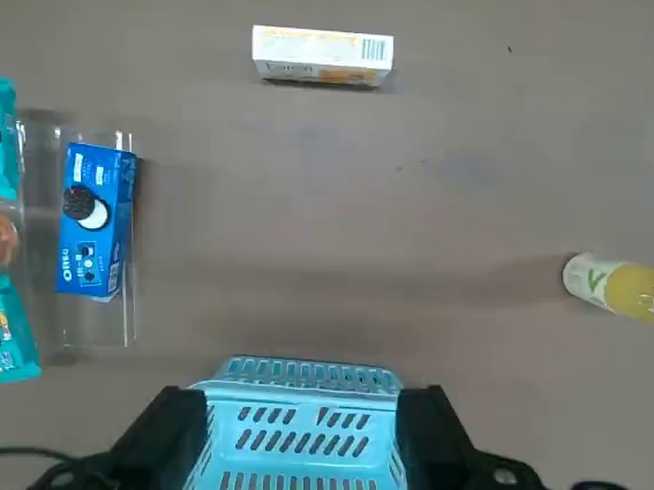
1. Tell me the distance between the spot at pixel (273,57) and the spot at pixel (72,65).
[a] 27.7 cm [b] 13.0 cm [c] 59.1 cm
a
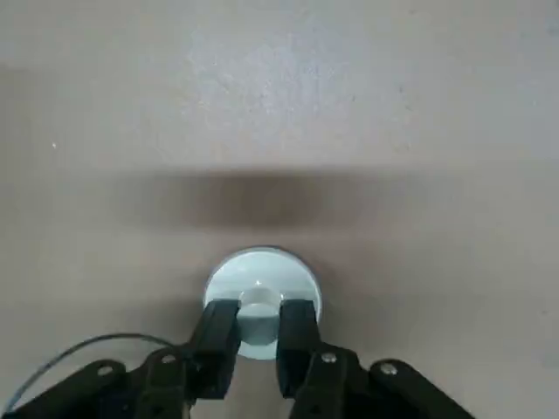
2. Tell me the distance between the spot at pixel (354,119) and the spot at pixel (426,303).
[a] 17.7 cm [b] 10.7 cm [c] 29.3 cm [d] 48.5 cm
b
